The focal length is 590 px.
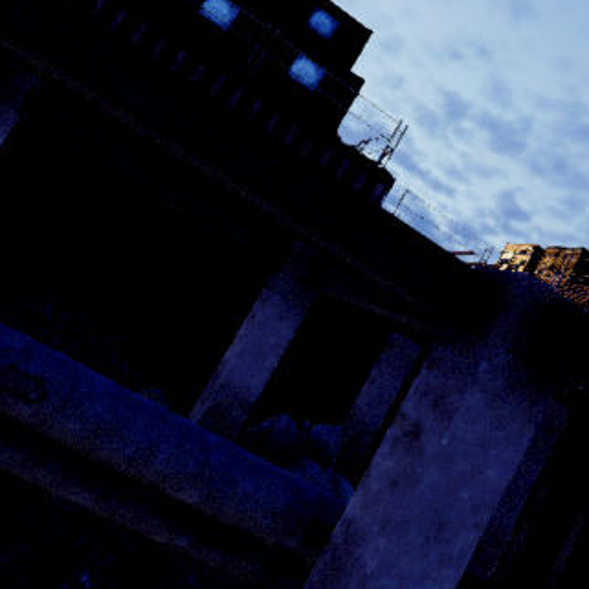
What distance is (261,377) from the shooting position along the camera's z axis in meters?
8.88

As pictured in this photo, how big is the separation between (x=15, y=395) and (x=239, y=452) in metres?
2.18

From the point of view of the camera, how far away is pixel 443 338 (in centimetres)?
455

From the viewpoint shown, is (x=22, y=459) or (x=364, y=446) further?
(x=364, y=446)

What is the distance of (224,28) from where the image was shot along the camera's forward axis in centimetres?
1489

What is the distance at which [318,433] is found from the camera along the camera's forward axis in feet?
42.4

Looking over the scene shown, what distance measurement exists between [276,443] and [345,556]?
761 cm

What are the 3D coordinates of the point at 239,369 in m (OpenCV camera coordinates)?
(-0.83, 1.07, 8.77)

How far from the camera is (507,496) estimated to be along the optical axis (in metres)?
10.4

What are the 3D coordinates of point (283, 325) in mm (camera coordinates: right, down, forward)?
(-182, 430, 8881)

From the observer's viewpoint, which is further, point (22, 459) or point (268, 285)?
point (268, 285)

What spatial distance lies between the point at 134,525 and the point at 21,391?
79.5 inches

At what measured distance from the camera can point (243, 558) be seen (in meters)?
6.52

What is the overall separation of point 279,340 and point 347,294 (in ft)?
7.81

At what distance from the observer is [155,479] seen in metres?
5.58

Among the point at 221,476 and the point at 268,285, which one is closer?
the point at 221,476

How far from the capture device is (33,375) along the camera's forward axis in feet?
16.8

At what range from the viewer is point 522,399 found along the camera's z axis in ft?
13.7

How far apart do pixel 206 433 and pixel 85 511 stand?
267 cm

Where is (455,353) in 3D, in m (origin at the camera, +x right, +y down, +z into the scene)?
(1.14, 0.40, 4.33)

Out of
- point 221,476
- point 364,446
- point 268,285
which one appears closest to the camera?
point 221,476

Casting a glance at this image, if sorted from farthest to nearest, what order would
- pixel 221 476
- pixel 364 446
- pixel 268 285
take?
pixel 364 446 → pixel 268 285 → pixel 221 476

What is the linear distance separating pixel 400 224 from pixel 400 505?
1832 millimetres
